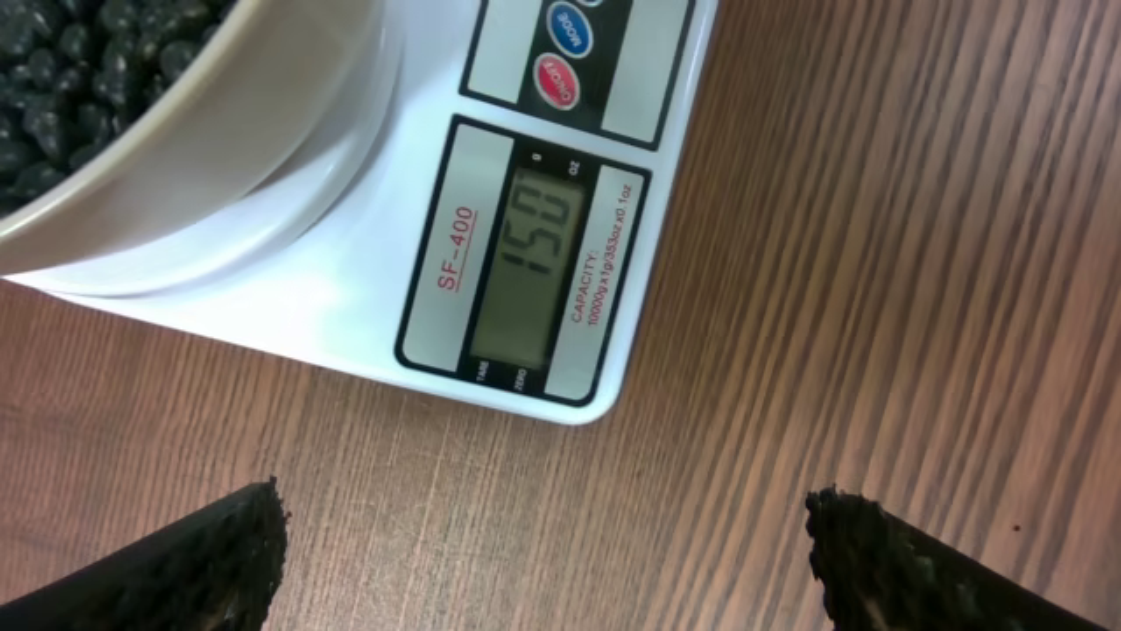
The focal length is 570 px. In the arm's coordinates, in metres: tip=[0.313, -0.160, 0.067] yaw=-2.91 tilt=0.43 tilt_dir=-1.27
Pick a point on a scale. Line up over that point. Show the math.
Scale: at (430, 262)
Going straight down, the gripper lands at: (566, 433)
Gap right in the image ~ -0.036 m
Gap up in the image ~ 0.047 m
Image right, in the arm's axes = (cos(yaw), sin(yaw)) = (cos(-2.91), sin(-2.91)) = (-0.973, -0.230)
Image up, in the arm's axes = (-sin(yaw), cos(yaw)) = (0.230, -0.973)
Move = gap right * image right + gap up * image up = -0.036 * (-0.973, -0.230) + 0.047 * (0.230, -0.973) = (0.046, -0.037) m
Goal = tip + move = (0.313, -0.160) + (0.046, -0.037) = (0.359, -0.197) m
Length of the move = sqrt(0.046**2 + (-0.037)**2) = 0.059 m
Lined up to begin with (within 0.02 m)? 0.059 >= 0.02, so no
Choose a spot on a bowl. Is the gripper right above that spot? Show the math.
Bowl: at (242, 106)
Going straight down, the gripper lands at: (566, 433)
Gap right in the image ~ -0.044 m
Gap up in the image ~ 0.063 m
Image right, in the arm's axes = (cos(yaw), sin(yaw)) = (cos(-2.91), sin(-2.91)) = (-0.973, -0.230)
Image up, in the arm's axes = (-sin(yaw), cos(yaw)) = (0.230, -0.973)
Move = gap right * image right + gap up * image up = -0.044 * (-0.973, -0.230) + 0.063 * (0.230, -0.973) = (0.057, -0.051) m
Goal = tip + move = (0.313, -0.160) + (0.057, -0.051) = (0.370, -0.211) m
Length of the move = sqrt(0.057**2 + (-0.051)**2) = 0.076 m
Lined up (within 0.02 m)? 0.076 >= 0.02, so no
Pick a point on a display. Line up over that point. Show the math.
Display: at (543, 216)
Going straight down, the gripper lands at: (566, 433)
Gap right in the image ~ -0.006 m
Gap up in the image ~ 0.059 m
Image right, in the arm's axes = (cos(yaw), sin(yaw)) = (cos(-2.91), sin(-2.91)) = (-0.973, -0.230)
Image up, in the arm's axes = (-sin(yaw), cos(yaw)) = (0.230, -0.973)
Move = gap right * image right + gap up * image up = -0.006 * (-0.973, -0.230) + 0.059 * (0.230, -0.973) = (0.019, -0.056) m
Goal = tip + move = (0.313, -0.160) + (0.019, -0.056) = (0.332, -0.216) m
Length of the move = sqrt(0.019**2 + (-0.056)**2) = 0.059 m
Lined up to begin with (within 0.02 m)? 0.059 >= 0.02, so no
